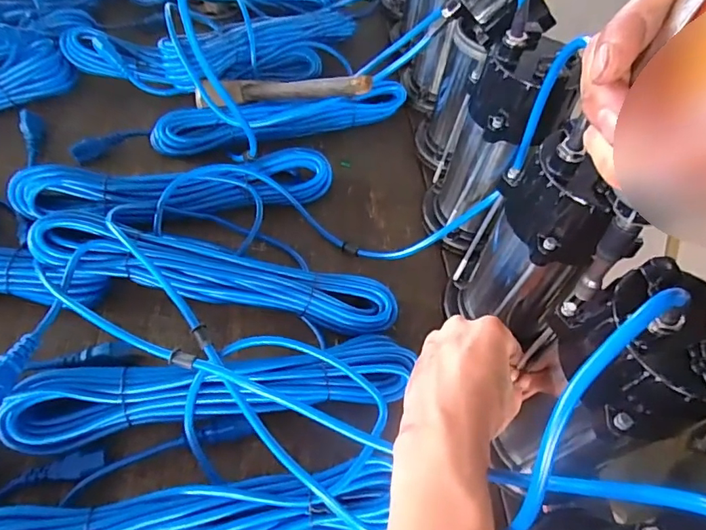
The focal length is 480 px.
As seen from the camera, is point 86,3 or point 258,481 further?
point 86,3

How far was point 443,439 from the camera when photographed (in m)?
0.276

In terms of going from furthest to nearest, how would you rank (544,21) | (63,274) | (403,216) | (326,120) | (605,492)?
1. (326,120)
2. (403,216)
3. (544,21)
4. (63,274)
5. (605,492)

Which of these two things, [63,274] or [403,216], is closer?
[63,274]

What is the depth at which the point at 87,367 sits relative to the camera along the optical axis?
1.424 feet

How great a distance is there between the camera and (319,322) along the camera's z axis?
0.489 meters

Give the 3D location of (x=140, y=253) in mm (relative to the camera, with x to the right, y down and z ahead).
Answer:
(-199, -11, 448)

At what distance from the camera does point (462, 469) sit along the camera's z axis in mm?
258

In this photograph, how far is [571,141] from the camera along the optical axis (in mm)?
321

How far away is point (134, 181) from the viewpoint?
0.542 metres

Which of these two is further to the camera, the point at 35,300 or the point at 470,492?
the point at 35,300

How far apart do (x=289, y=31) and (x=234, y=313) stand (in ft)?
1.472

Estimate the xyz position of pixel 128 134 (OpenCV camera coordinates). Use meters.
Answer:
(-0.299, -0.174, 0.638)

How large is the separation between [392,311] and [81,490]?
0.314 m

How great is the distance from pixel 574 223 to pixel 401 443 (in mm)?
192

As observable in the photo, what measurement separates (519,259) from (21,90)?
0.686 metres

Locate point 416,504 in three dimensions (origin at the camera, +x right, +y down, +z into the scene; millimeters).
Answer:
(33, 124, 247)

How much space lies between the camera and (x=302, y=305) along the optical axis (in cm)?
48.4

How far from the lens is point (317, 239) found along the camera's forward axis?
1.901 feet

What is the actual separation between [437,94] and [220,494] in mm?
585

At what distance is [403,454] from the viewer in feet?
0.908

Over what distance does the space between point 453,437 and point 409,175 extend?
440 millimetres

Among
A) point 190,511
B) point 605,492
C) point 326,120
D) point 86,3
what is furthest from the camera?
point 86,3
